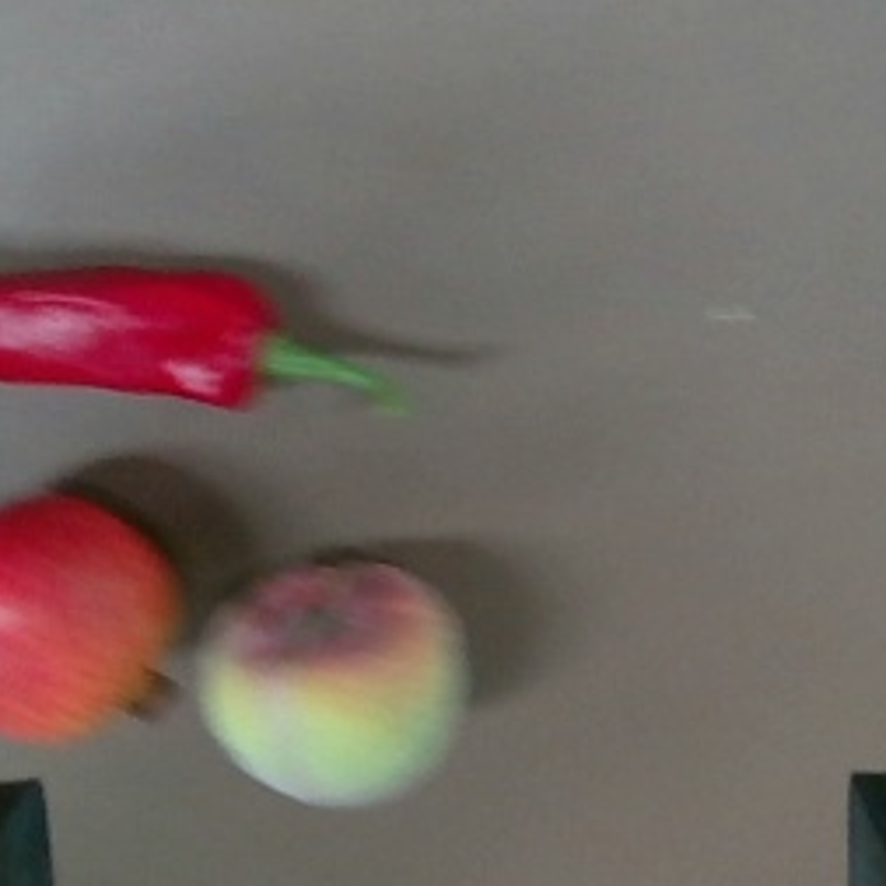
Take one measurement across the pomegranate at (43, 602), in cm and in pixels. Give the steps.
True size ≈ 7.3 cm
Edges: (9, 504), (87, 729)
Apparent size = √((87 − 9)² + (729 − 504)²) = 238 px
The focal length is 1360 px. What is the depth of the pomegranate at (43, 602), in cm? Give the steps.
Distance from the camera = focal length × true size / apparent size = 1360 × 7.3 / 238 = 41.7 cm
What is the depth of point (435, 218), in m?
0.426
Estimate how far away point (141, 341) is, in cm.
41.0
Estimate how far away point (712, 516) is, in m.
0.450
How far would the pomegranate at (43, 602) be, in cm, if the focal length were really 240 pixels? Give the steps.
Distance from the camera = focal length × true size / apparent size = 240 × 7.3 / 238 = 7.4 cm
